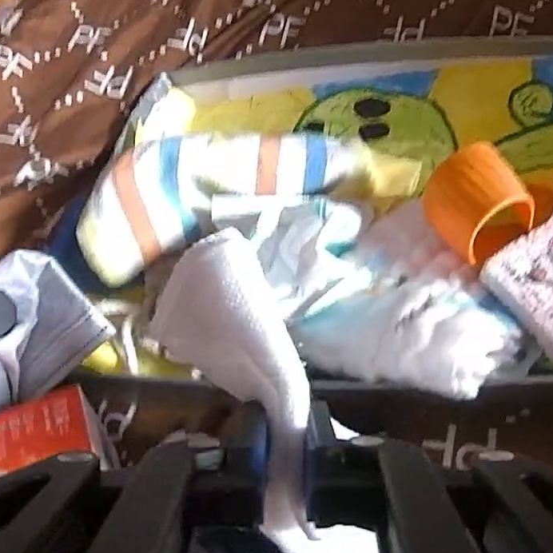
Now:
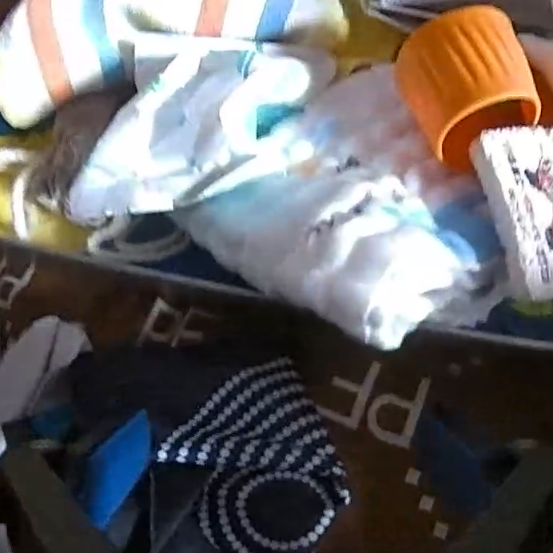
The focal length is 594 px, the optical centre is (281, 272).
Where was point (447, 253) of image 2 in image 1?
[497, 323]
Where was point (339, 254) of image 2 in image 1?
[423, 337]
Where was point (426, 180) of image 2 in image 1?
[464, 280]
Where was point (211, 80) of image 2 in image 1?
[292, 228]
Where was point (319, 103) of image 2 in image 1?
[367, 238]
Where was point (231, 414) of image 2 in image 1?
hidden
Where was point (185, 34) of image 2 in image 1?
[248, 195]
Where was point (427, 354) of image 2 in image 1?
[488, 412]
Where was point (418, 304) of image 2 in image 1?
[486, 362]
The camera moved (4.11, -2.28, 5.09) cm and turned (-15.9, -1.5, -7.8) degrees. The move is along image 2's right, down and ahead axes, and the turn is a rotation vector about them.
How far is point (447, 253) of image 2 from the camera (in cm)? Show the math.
In image 1: (497, 323)
Lens distortion: too large to triangulate
Estimated depth ≈ 15.3 cm
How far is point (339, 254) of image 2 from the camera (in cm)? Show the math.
In image 1: (423, 337)
Lens distortion: small
With the camera's turn undone = (423, 337) rotated by (15.9, 1.5, 7.8) degrees = (441, 191)
Shift in x = 441 - 339 = 102 px
Pixels from centre = 441 - 281 = 160 px
Depth = (focal length * move right - pixels from centre * move ahead) / shift = (594 * 4.11 - 160 * 5.09) / 102 = (2441.34 - 814.4) / 102 = 1626.94 / 102 = 16.0 cm
